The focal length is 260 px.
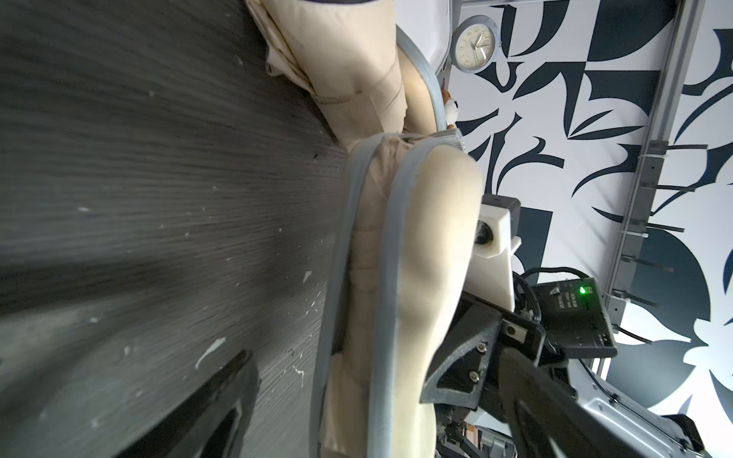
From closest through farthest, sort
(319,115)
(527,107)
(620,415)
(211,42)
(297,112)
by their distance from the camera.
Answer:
(211,42) < (297,112) < (319,115) < (620,415) < (527,107)

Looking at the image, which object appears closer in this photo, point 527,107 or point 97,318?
point 97,318

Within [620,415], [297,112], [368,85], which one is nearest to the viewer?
[368,85]

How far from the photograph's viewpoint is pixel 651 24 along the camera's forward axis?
54.1 cm

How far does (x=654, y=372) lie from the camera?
57.0 cm

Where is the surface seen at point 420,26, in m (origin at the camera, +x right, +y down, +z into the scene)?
(0.051, -0.196, 0.278)

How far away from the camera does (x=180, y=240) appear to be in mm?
101

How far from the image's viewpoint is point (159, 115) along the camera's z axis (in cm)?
8.7

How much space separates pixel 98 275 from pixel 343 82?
0.373ft

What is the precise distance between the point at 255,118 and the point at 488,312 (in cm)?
18.2

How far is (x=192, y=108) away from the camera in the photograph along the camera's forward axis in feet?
0.318

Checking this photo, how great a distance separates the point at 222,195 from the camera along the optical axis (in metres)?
0.115

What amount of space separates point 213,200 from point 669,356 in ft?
2.927

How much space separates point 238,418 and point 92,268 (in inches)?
2.46

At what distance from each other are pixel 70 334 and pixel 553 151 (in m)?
0.783

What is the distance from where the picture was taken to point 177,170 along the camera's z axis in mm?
95

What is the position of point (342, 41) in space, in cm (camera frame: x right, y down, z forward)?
(-1.3, -7.0, 10.8)

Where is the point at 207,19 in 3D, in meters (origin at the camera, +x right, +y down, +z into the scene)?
(-0.063, -0.071, 0.096)

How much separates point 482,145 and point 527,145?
0.103 metres

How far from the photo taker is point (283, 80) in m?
0.136

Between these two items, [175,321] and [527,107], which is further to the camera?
[527,107]

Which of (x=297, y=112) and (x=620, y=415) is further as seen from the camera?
(x=620, y=415)

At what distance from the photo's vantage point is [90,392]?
8.3cm
